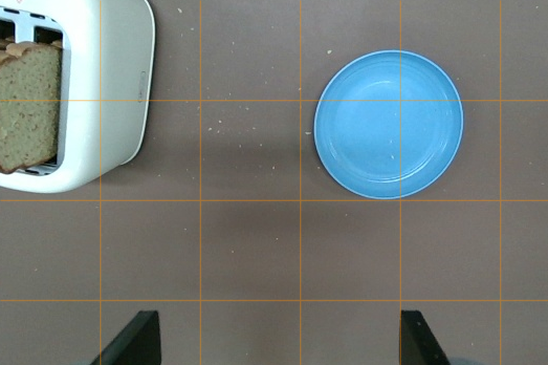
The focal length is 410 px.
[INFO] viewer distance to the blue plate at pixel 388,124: 55.0cm
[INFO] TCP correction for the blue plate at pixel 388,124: 11.9cm right / 8.3cm up
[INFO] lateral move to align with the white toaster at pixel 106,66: 18.4cm left
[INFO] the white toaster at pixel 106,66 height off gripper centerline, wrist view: 13.7cm up
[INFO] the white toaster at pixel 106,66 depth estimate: 39.0cm
